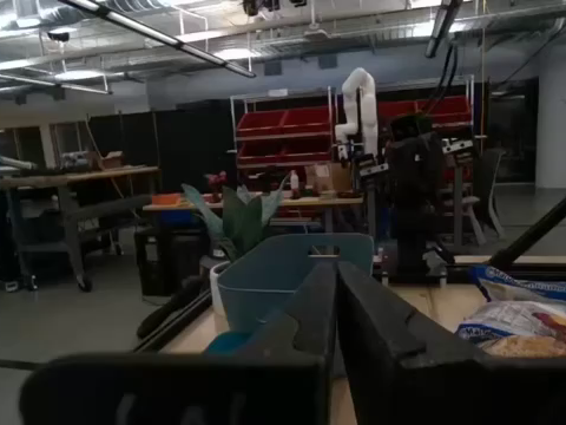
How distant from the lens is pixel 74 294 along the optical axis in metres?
3.04

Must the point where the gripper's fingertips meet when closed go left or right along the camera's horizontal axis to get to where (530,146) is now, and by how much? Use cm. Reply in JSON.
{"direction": "right", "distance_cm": 266.9}

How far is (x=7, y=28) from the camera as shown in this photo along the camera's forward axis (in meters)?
3.77

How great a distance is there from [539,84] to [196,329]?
4.67 metres

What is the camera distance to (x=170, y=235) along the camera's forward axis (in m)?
2.70

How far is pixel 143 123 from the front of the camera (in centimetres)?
400.4

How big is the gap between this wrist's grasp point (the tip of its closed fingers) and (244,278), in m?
0.42

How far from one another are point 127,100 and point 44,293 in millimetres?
2606

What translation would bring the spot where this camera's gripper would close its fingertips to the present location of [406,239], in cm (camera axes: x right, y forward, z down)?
(20.7, 57.2, 2.8)

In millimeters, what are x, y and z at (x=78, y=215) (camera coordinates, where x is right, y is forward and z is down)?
(-1590, 3062, 24)

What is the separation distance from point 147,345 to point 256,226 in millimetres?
233

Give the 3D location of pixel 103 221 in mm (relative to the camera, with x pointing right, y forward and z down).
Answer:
(-1559, 3410, 78)

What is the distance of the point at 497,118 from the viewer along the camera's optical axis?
4.03 metres

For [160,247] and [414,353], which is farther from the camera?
[160,247]

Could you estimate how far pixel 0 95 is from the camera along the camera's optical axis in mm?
4819

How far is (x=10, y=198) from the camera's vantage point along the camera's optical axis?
3088 millimetres

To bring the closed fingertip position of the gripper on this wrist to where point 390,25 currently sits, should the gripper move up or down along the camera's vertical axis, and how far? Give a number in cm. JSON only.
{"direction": "up", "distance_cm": 209.2}

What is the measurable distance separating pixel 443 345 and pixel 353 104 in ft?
7.62

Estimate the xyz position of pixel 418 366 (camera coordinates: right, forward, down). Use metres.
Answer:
(0.019, 0.052, 0.022)

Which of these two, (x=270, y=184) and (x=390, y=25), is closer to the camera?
(x=270, y=184)

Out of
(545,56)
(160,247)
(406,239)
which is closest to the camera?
(406,239)

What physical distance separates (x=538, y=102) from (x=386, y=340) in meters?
4.88

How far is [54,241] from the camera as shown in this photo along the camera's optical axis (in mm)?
3204

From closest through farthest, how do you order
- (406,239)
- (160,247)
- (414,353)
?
1. (414,353)
2. (406,239)
3. (160,247)

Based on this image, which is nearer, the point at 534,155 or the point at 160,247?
the point at 160,247

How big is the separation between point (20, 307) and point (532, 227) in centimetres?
329.8

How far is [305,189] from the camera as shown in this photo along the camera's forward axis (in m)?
2.53
